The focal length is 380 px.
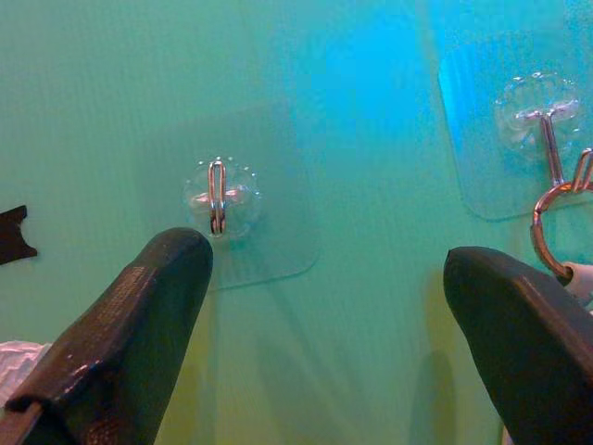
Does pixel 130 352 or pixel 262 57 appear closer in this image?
pixel 130 352

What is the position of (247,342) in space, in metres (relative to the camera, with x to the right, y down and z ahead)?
(-0.017, 0.040, 0.124)

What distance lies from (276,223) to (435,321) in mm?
59

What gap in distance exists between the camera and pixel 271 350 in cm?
12.3

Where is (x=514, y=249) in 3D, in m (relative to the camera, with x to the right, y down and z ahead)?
(0.066, 0.009, 0.115)

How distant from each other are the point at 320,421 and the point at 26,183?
0.423 ft

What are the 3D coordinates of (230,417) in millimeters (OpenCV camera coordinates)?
(-23, 65, 125)

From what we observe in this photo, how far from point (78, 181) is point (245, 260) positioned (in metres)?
0.064

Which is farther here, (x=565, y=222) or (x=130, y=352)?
(x=565, y=222)

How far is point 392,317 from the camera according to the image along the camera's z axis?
0.120 m

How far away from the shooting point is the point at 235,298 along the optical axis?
12.4 centimetres

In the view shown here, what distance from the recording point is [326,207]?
4.79 inches

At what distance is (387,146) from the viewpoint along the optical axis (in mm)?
120

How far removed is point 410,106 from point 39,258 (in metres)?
0.136

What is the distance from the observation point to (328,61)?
0.122 m

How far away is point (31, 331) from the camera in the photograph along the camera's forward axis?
130mm

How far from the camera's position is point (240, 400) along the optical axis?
0.409ft

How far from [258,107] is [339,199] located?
0.133 ft

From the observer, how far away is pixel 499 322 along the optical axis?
78 millimetres
